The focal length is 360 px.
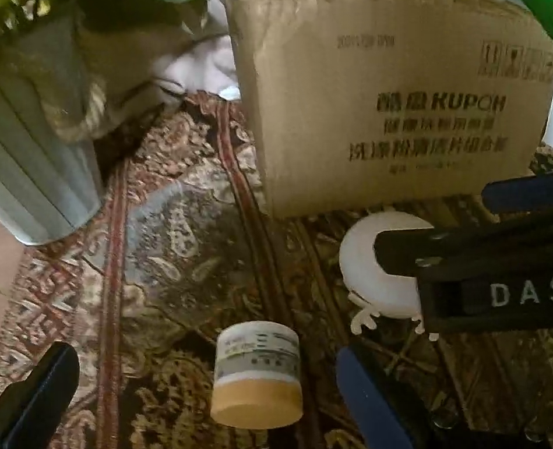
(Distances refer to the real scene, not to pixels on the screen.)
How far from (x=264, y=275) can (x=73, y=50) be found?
0.191 metres

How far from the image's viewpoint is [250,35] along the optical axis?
156 millimetres

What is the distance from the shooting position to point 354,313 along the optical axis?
19.3 centimetres

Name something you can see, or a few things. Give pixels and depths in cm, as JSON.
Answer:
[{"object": "box", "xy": [386, 98], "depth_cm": 18.6}, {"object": "gadget", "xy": [365, 261], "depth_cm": 18.6}, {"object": "small jar", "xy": [257, 375], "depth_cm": 13.2}]

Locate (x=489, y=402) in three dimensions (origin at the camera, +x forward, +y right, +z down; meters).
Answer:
(0.148, 0.118, 0.088)

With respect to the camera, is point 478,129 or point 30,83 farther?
point 478,129

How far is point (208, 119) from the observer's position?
0.349 m

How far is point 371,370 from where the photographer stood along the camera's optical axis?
93 millimetres

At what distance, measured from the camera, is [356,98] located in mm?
183

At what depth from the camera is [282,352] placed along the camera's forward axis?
14.3cm

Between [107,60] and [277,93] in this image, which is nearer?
[277,93]

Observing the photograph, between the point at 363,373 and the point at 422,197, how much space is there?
188 mm

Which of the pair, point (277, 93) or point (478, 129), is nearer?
point (277, 93)

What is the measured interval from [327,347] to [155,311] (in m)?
0.100

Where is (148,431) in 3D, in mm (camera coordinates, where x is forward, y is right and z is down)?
(145, -58, 101)

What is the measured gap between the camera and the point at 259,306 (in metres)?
0.199

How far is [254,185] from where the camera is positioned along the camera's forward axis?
27.4 cm

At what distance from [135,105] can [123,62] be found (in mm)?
53
